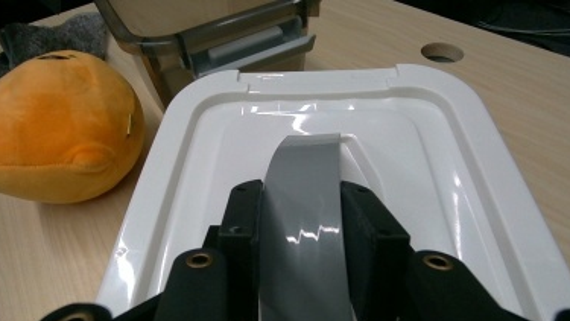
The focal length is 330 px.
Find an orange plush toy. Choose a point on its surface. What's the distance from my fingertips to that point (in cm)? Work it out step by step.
Where the fingertips would meet: at (292, 201), depth ≈ 11.2 cm
Orange plush toy: at (47, 148), depth ≈ 22.9 cm
Ahead = object depth - fingertip depth = 22.9 - 11.2 = 11.7 cm
Right of the fingertips ≈ -16.1 cm
Down from the fingertips ≈ -3.0 cm
Distance = √(ahead² + right² + down²) = √(11.7² + (-16.1)² + (-3.0)²) = 20.1 cm
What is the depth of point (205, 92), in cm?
19.4
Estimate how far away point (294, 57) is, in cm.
25.1
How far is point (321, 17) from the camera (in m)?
0.499
